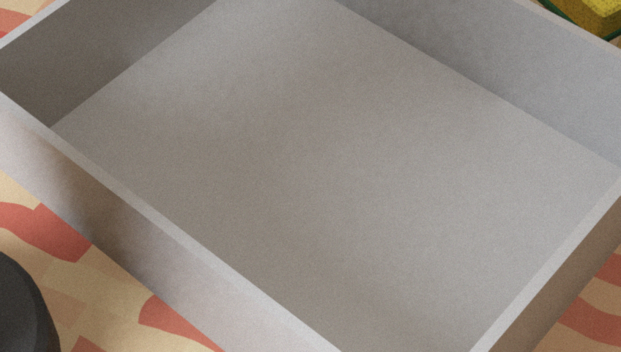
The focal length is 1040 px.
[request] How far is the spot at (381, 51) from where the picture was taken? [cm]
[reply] 58.1 cm
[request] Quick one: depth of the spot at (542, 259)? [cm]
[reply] 49.7 cm
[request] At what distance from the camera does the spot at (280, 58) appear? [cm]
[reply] 58.0 cm
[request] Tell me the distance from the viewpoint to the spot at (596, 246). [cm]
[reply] 45.6 cm
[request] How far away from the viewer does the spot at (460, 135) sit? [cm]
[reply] 54.4 cm
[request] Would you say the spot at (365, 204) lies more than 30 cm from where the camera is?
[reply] yes
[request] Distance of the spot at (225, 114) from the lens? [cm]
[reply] 55.5 cm
